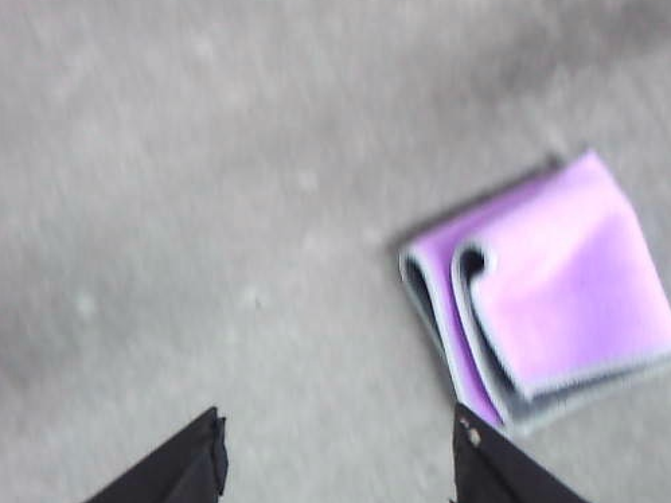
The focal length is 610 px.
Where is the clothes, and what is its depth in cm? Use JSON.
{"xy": [550, 287], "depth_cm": 34.0}
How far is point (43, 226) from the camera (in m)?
0.298
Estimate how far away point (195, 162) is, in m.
0.321
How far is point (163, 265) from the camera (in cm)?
30.7
